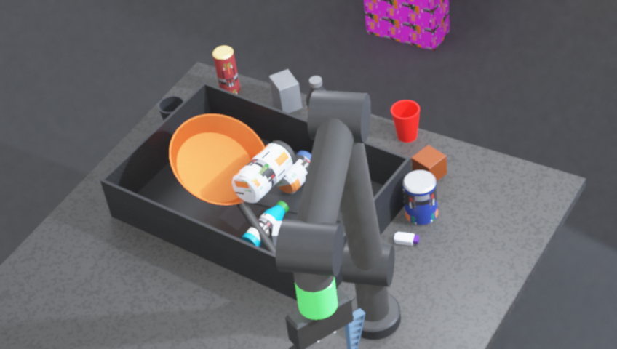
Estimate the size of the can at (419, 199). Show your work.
Actual size: about 12.6 cm
Edges: (418, 170), (421, 224)
Apparent size = sqrt((421 - 418)^2 + (224 - 170)^2) = 54 px
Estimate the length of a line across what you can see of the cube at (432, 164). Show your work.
Actual size: about 8.9 cm
Edges: (415, 154), (446, 173)
Apparent size = sqrt((446 - 415)^2 + (173 - 154)^2) = 36 px
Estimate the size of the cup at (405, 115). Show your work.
Actual size: about 10.1 cm
Edges: (405, 100), (405, 142)
Apparent size = 142 - 100 = 42 px
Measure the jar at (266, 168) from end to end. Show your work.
Actual size: about 16.6 cm
Edges: (238, 196), (289, 147)
Apparent size = sqrt((289 - 238)^2 + (196 - 147)^2) = 71 px
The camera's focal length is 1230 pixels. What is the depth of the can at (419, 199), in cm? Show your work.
Depth = focal length * actual size / apparent size = 1230 * 12.6 / 54 = 287.0 cm
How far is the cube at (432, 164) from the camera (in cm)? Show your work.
Depth = focal length * actual size / apparent size = 1230 * 8.9 / 36 = 304.1 cm
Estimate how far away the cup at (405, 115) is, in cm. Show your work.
Depth = focal length * actual size / apparent size = 1230 * 10.1 / 42 = 295.8 cm
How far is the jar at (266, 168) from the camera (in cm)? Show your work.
Depth = focal length * actual size / apparent size = 1230 * 16.6 / 71 = 287.6 cm
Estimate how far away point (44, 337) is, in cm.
269.5
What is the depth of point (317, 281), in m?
2.004
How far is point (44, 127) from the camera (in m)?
4.168
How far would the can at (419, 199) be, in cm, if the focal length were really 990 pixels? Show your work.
Depth = focal length * actual size / apparent size = 990 * 12.6 / 54 = 231.0 cm
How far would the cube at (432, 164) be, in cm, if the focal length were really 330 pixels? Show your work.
Depth = focal length * actual size / apparent size = 330 * 8.9 / 36 = 81.6 cm
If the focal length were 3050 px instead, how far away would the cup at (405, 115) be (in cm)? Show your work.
Depth = focal length * actual size / apparent size = 3050 * 10.1 / 42 = 733.5 cm
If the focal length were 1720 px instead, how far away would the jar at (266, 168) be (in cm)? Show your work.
Depth = focal length * actual size / apparent size = 1720 * 16.6 / 71 = 402.1 cm
